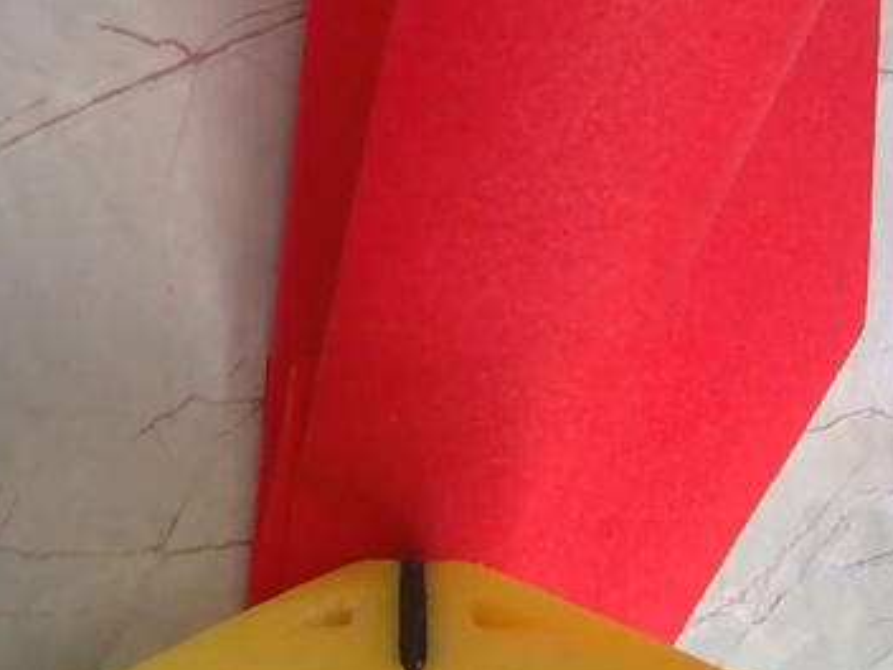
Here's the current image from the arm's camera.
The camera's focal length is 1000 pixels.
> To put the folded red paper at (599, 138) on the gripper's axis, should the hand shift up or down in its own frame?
up
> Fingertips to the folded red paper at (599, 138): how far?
around 48 mm
